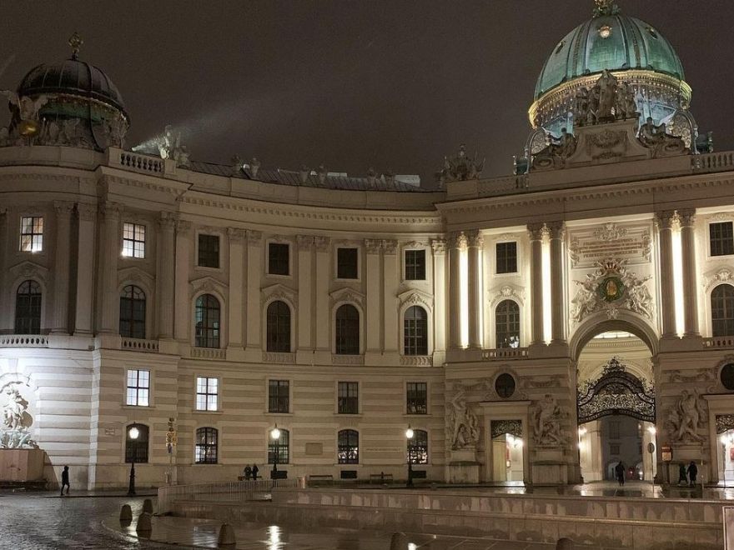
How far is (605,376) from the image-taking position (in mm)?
58448

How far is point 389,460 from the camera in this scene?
60887mm

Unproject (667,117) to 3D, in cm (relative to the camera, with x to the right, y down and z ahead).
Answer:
(1984, -1043, 7059)

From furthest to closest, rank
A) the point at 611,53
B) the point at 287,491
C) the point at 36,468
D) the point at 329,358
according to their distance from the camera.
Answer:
the point at 611,53 > the point at 329,358 > the point at 36,468 > the point at 287,491

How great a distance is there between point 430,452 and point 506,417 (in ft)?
17.2

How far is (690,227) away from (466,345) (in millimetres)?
13752

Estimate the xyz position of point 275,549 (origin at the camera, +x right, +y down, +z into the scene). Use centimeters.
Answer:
(-216, 651, 2525)

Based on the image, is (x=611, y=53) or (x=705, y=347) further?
(x=611, y=53)

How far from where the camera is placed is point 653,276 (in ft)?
190

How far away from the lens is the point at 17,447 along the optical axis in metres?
51.1

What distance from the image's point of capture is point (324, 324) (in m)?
61.9

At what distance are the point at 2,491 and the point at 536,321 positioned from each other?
28964 mm

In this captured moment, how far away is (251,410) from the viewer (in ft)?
194

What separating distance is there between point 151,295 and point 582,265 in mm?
23780

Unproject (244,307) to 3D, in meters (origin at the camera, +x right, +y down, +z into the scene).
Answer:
(-6.91, 1.86, 60.32)

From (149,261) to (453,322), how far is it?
1738cm

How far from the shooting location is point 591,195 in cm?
5885

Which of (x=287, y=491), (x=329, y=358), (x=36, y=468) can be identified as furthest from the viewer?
(x=329, y=358)

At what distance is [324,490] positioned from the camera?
33.8 metres

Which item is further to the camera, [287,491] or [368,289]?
[368,289]

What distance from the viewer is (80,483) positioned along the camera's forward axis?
5211 cm

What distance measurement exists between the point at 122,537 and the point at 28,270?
3062cm

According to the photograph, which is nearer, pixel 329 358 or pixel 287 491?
pixel 287 491
